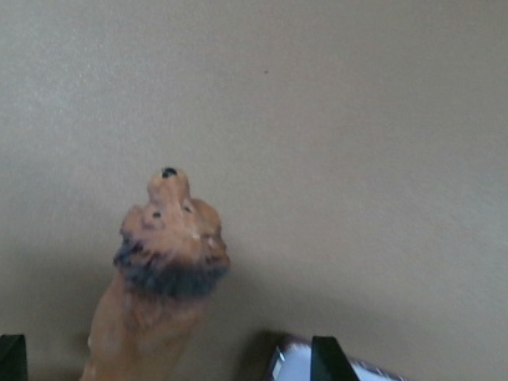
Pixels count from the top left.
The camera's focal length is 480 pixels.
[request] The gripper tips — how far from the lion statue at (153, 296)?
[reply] 1.5 in
